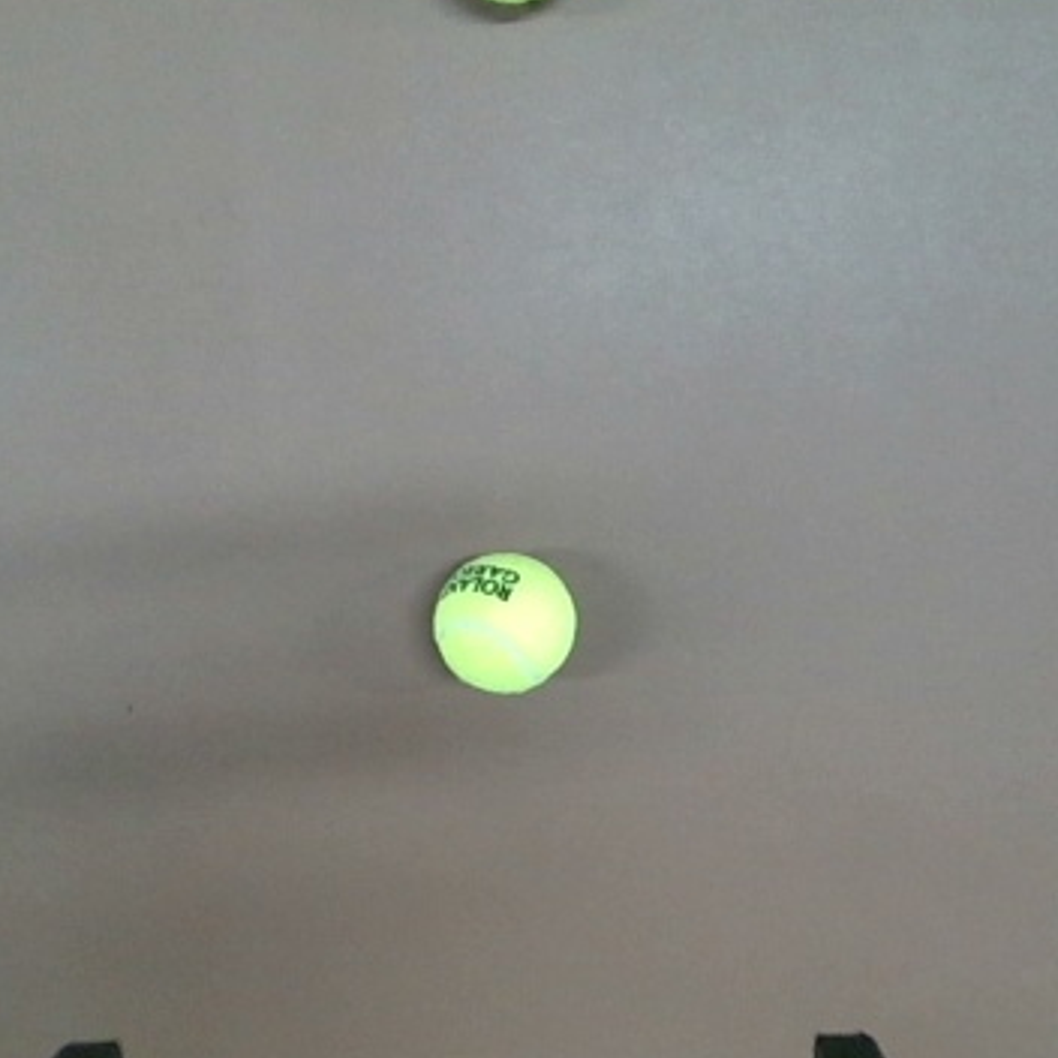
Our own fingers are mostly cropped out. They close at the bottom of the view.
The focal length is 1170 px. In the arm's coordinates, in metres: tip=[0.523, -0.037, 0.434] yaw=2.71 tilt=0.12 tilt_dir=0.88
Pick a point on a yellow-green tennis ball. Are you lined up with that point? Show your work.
Yellow-green tennis ball: at (503, 611)
Spot straight below the gripper: (542, 564)
Error right in the image ~ -0.017 m
Error up in the image ~ -0.018 m
Image right, in the arm's axes = (cos(yaw), sin(yaw)) = (cos(2.71), sin(2.71)) = (-0.908, 0.418)
Image up, in the arm's axes = (-sin(yaw), cos(yaw)) = (-0.418, -0.908)
Move = error right * image right + error up * image up = -0.017 * (-0.908, 0.418) + (-0.018) * (-0.418, -0.908) = (0.023, 0.009) m
Goal = tip + move = (0.523, -0.037) + (0.023, 0.009) = (0.546, -0.028) m
Distance to move = sqrt(0.023**2 + 0.009**2) = 0.025 m
Lined up (within 0.02 m)? 0.025 >= 0.02, so no
